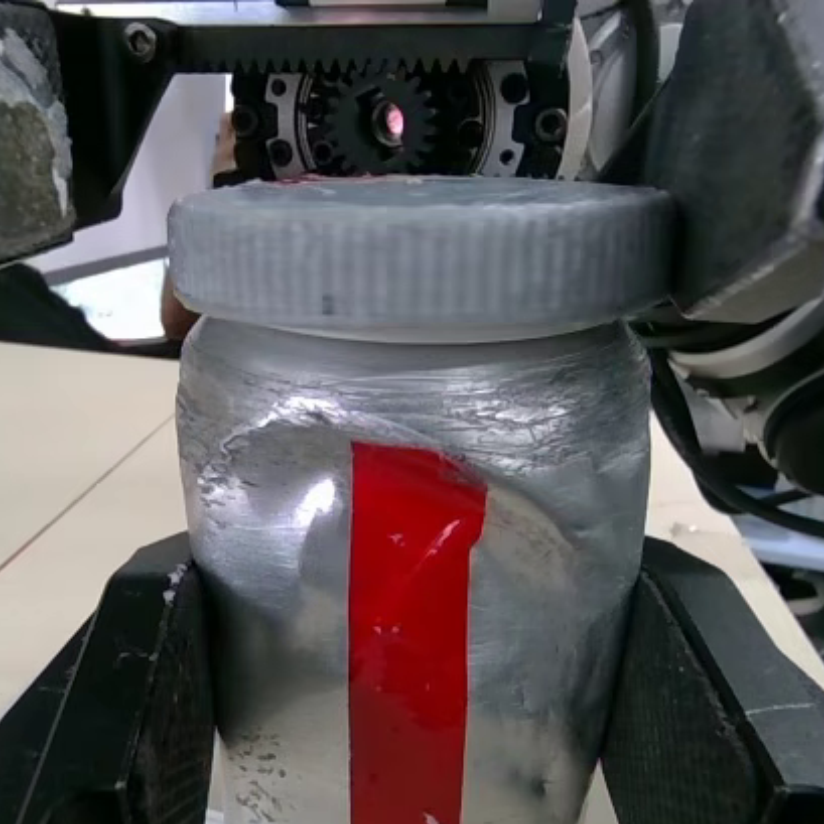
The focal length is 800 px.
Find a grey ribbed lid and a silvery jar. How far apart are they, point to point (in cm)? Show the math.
Grey ribbed lid: pixel (424, 252), depth ≈ 6.0 cm
Silvery jar: pixel (412, 665), depth ≈ 7.3 cm
Offset across the image ≈ 3.4 cm
Depth offset = 7.3 − 6.0 = 1.3 cm
Distance = √(offset across the image² + depth offset²) = √(3.4² + 1.3²) = 3.6 cm
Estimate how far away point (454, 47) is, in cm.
12.5
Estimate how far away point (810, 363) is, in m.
0.232
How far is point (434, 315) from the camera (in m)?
0.061
